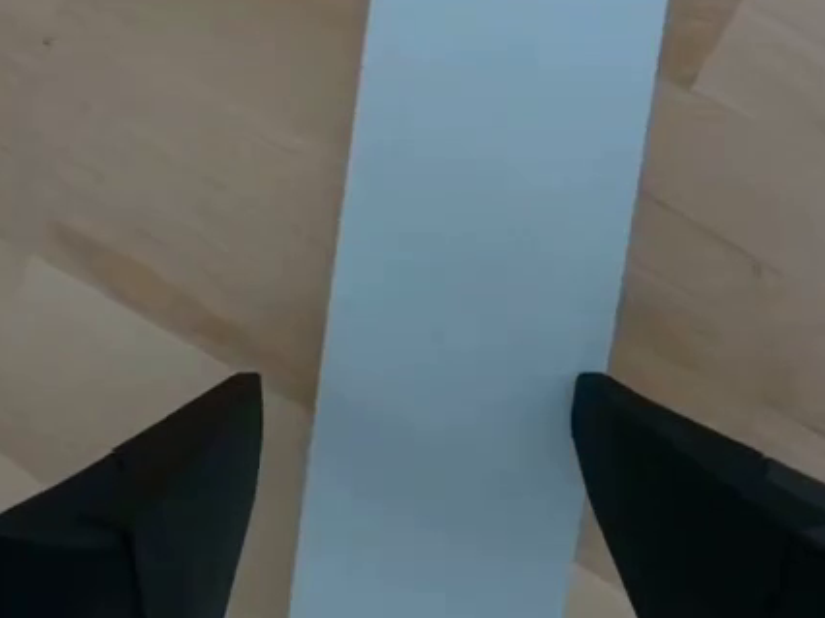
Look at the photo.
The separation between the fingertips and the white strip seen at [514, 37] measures 6.2 centimeters.
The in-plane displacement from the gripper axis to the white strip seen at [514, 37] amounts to 1.5 centimeters to the right and 5.9 centimeters up.
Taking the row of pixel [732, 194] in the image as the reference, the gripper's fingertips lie below it.
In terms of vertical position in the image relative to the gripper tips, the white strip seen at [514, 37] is further up.
